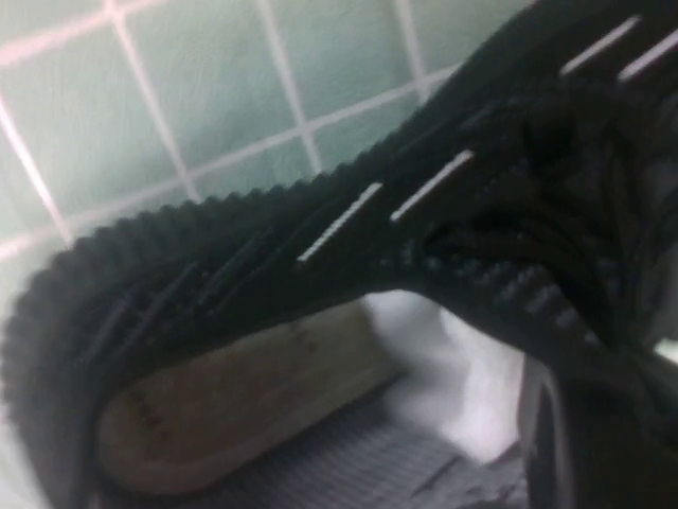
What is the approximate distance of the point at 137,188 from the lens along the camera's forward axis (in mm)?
199

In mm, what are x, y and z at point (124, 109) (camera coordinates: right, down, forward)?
(-63, -47, 191)

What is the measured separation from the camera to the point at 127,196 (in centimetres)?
20.0

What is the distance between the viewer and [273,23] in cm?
19.0

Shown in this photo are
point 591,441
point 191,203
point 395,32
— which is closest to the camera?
point 591,441

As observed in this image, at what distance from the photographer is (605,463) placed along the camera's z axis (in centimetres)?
7.0

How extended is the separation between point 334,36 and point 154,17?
2.05 inches

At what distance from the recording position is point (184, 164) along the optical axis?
20.0cm

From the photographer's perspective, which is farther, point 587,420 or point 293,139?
point 293,139

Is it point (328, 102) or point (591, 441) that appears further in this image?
point (328, 102)

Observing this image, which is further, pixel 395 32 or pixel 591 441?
pixel 395 32

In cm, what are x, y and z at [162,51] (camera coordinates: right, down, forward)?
(-5.0, -6.3, 18.7)

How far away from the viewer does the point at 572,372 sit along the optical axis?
0.10m

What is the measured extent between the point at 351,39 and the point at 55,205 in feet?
0.34

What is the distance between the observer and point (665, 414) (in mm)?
87

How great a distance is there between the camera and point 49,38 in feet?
0.59

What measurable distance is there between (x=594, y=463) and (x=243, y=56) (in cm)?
15.8

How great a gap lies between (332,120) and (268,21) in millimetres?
34

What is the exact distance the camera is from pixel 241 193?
0.20 metres

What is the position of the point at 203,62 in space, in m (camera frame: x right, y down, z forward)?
(-0.039, -0.061, 0.190)

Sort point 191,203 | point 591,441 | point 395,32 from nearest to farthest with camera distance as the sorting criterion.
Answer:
1. point 591,441
2. point 191,203
3. point 395,32

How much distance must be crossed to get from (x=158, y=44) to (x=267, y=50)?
1.23 inches

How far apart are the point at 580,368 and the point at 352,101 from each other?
5.04 inches
